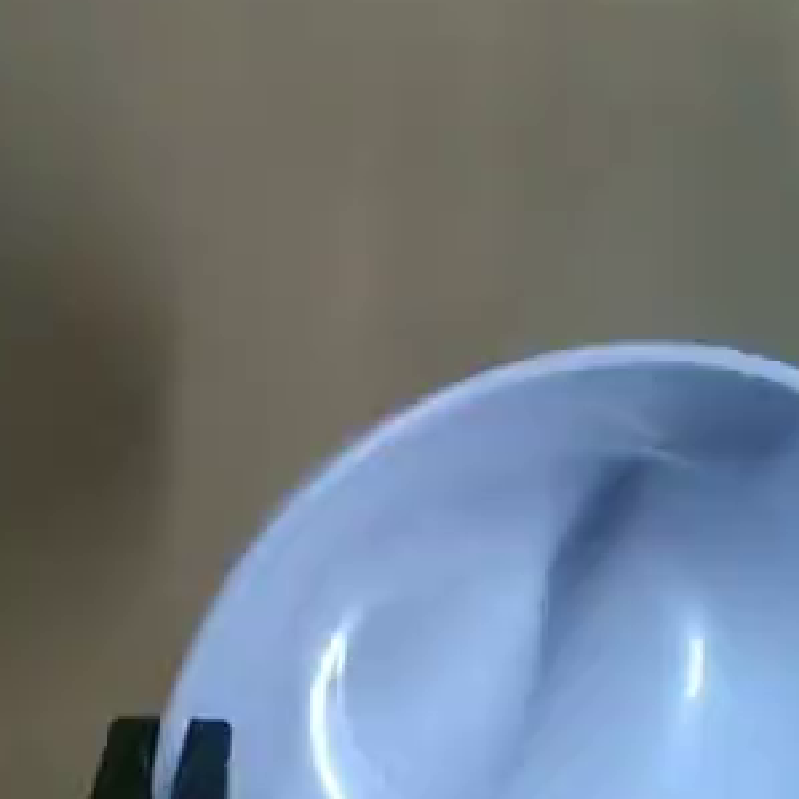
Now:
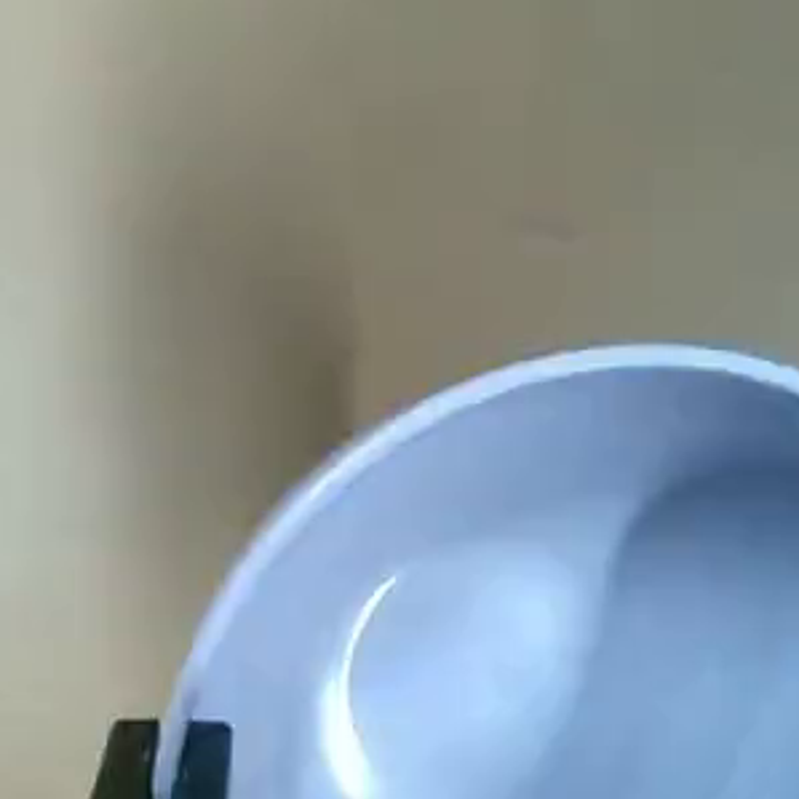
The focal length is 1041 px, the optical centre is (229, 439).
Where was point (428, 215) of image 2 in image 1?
out of view
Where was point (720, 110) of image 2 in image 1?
out of view
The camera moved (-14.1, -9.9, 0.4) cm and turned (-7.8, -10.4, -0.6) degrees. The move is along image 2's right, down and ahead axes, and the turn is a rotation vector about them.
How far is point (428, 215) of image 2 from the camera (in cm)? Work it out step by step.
In image 1: out of view, so can't triangulate
Depth by eye ≈ 24.4 cm
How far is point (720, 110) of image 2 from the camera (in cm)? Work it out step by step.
In image 1: out of view, so can't triangulate
Depth by eye ≈ 23.6 cm
